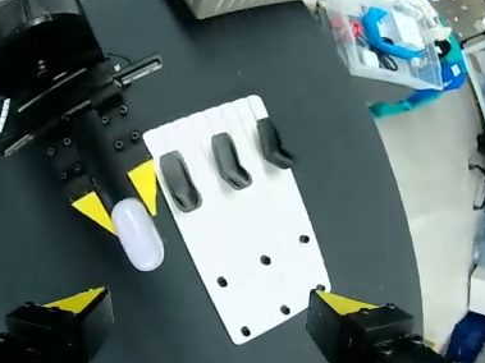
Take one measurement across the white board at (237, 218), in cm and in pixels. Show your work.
Real size ≈ 16.1 cm
Endpoints: (184, 241), (300, 193)
Size in pixels = √((300 − 184)² + (241 − 193)²) = 126 px
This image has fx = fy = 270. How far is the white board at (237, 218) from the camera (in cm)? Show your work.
Depth = focal length × real size / size in pixels = 270 × 16.1 / 126 = 34.5 cm
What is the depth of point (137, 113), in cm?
31.4
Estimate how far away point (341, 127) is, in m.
0.37
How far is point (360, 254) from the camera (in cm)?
37.3
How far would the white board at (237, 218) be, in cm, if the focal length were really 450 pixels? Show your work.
Depth = focal length × real size / size in pixels = 450 × 16.1 / 126 = 57.5 cm
